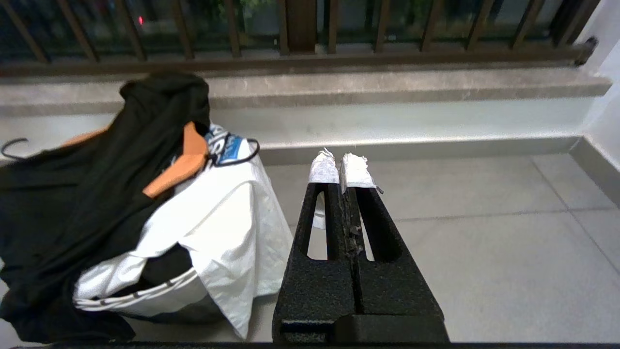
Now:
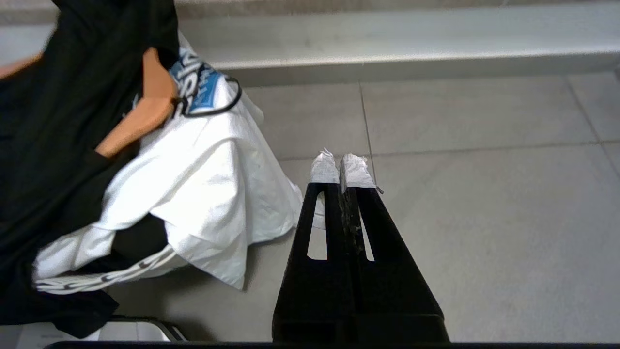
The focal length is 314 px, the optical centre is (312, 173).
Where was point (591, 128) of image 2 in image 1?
[559, 198]
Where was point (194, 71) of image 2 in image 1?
[222, 138]
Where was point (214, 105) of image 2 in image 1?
[238, 157]
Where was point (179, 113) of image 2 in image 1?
[209, 166]
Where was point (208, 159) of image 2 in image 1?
[230, 197]
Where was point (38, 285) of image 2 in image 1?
[77, 301]
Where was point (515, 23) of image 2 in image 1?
[476, 114]
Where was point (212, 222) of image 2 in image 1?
[230, 250]
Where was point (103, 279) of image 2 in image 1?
[135, 295]
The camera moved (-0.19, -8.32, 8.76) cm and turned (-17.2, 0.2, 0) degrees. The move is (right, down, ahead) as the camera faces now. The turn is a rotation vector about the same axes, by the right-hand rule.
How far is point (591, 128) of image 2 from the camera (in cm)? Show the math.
In image 1: (559, 198)
Lens distortion: small
With the camera's turn undone = (559, 198) rotated by (17.2, -0.2, 0) degrees = (563, 103)
Shift in x = 563 - 591 = -28 px
Pixels from centre = 563 - 312 = 251 px
Depth = (focal length · move right - pixels from centre · move ahead) / shift = (314 · (-0.19) - 251 · 8.76) / (-28) = (-59.66 - 2198.76) / (-28) = -2258.42 / (-28) = 80.7 cm
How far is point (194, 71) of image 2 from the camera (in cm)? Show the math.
In image 1: (222, 138)
Lens distortion: small
With the camera's turn undone = (222, 138) rotated by (17.2, -0.2, 0) degrees = (213, 36)
Shift in y = 36 - 71 = -35 px
Pixels from centre = 36 - 173 = -137 px
Depth = (focal length · move down - pixels from centre · move ahead) / shift = (314 · (-8.32) - (-137) · 8.76) / (-35) = (-2612.48 - (-1200.12)) / (-35) = -1412.36 / (-35) = 40.4 cm
